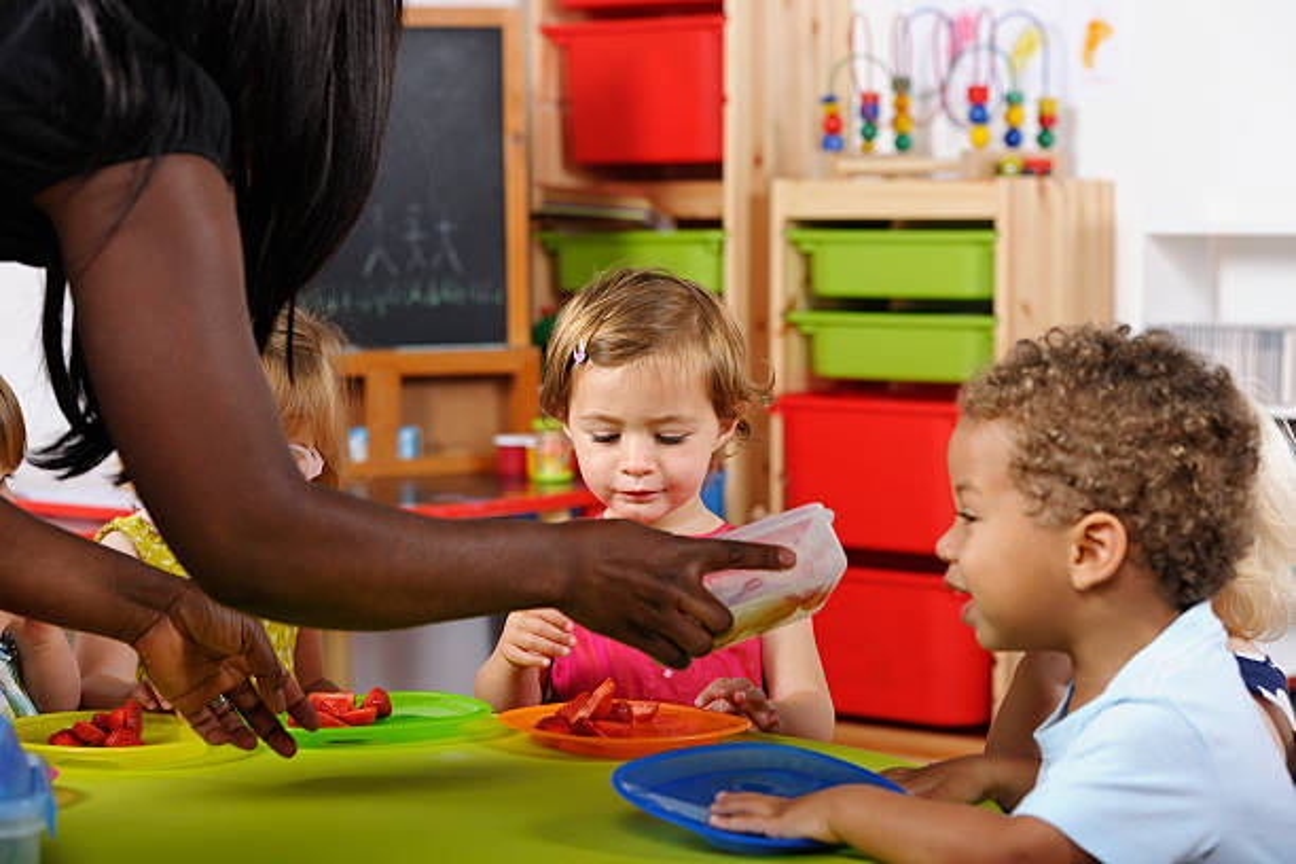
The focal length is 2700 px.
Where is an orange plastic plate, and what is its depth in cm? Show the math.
Pixel: (646, 735)
Edge pixels: (505, 725), (750, 725)
Size in pixels = 750 - 505 = 245 px
Real size: about 20.8 cm
Depth = focal length * real size / size in pixels = 2700 * 20.8 / 245 = 229.2 cm
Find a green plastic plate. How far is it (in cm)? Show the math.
Pixel: (405, 721)
Edge pixels: (297, 742), (490, 706)
Size in pixels = sqrt((490 - 297)^2 + (742 - 706)^2) = 196 px
Real size: about 17.2 cm
Depth = focal length * real size / size in pixels = 2700 * 17.2 / 196 = 236.9 cm
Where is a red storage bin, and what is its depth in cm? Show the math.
Pixel: (644, 90)
Edge pixels: (568, 83), (723, 96)
Size in pixels = sqrt((723 - 568)^2 + (96 - 83)^2) = 156 px
Real size: about 26.7 cm
Depth = focal length * real size / size in pixels = 2700 * 26.7 / 156 = 462.1 cm
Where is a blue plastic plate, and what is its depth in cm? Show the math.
Pixel: (733, 774)
Edge pixels: (615, 788), (898, 786)
Size in pixels = sqrt((898 - 615)^2 + (788 - 786)^2) = 283 px
Real size: about 22.0 cm
Depth = focal length * real size / size in pixels = 2700 * 22.0 / 283 = 209.9 cm
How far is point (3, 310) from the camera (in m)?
4.197
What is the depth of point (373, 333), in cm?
438.9
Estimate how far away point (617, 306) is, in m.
2.681
